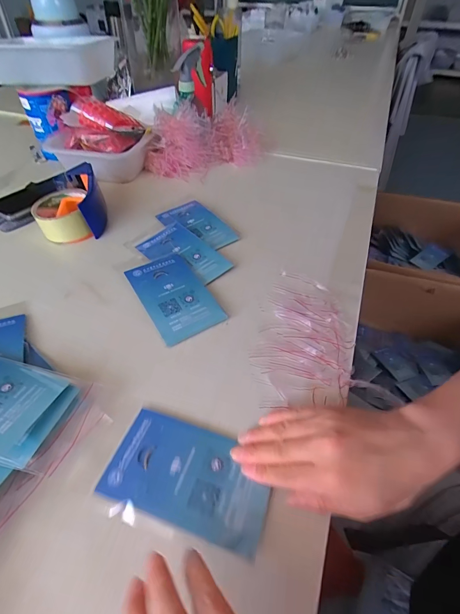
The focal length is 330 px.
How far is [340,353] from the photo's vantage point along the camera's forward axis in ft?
1.20

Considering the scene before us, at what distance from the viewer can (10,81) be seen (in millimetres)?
649

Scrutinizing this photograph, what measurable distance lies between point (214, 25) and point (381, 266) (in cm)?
82.6

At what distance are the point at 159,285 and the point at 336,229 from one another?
601mm

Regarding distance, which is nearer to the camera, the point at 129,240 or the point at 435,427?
the point at 435,427

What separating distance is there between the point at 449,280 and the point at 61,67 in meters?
1.14

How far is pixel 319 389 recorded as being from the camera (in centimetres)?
33.5

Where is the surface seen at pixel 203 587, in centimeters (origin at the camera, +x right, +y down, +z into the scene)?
(-1.5, 15.8, 18.5)

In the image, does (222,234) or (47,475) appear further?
(222,234)

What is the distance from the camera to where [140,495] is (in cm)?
26.3

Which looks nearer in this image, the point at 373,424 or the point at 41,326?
the point at 373,424

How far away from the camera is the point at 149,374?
13.63 inches

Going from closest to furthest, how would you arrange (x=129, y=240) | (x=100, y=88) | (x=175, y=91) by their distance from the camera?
(x=129, y=240)
(x=175, y=91)
(x=100, y=88)

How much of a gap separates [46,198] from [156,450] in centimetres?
44.0

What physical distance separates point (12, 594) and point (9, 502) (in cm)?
5.9

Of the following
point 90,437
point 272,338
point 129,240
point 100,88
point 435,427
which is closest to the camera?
point 435,427

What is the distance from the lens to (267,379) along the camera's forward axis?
342 mm

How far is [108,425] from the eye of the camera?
1.000 ft

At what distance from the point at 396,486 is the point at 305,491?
0.06m

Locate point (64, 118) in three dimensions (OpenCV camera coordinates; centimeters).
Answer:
(-32.1, -36.6, 63.7)

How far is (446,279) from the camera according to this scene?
1.02 metres

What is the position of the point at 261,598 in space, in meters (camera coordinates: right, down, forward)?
(0.021, 0.196, 0.221)

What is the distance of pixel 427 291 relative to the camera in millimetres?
1034
